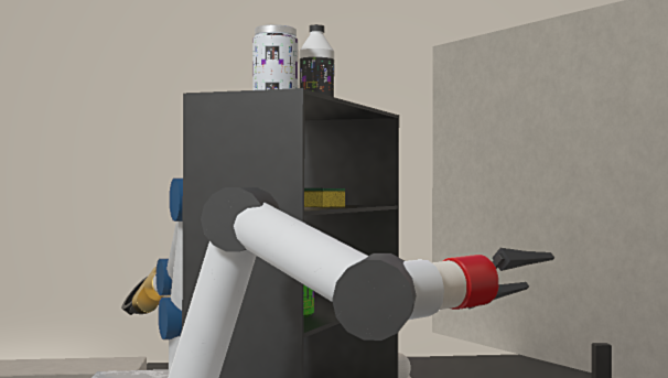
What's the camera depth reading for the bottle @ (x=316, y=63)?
161 cm
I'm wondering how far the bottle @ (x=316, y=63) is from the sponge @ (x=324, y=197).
27 cm
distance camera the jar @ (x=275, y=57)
152 cm
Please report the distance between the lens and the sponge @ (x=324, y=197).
156 cm
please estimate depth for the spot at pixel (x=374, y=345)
178 cm
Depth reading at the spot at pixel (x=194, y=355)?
113 cm
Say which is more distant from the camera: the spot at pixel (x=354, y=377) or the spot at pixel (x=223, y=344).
the spot at pixel (x=354, y=377)
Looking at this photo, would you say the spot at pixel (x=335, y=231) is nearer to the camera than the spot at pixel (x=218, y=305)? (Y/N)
N
